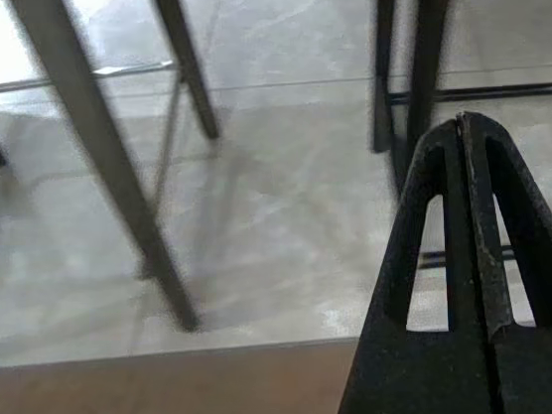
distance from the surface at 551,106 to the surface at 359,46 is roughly 46 cm
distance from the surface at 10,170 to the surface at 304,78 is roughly 57 cm
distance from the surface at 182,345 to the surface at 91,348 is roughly 13 cm
